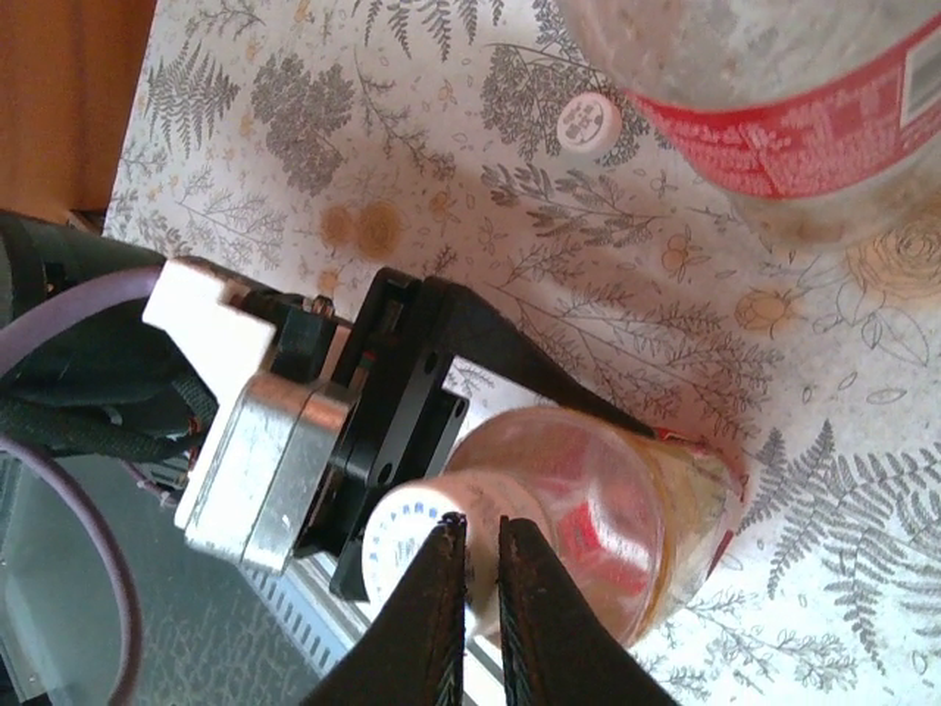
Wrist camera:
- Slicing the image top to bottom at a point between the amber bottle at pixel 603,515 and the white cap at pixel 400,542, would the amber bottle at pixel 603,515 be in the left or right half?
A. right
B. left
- A. right
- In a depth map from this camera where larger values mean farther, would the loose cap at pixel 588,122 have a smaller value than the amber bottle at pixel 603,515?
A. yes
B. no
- B. no
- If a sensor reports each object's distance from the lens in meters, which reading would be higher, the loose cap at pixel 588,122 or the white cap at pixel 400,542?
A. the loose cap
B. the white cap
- A. the loose cap
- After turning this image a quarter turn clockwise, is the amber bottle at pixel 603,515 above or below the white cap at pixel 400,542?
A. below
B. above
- A. below
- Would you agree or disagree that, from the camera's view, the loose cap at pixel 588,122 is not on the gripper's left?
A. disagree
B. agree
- B. agree
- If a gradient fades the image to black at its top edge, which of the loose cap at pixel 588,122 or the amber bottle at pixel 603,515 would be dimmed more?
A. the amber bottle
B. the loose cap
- B. the loose cap
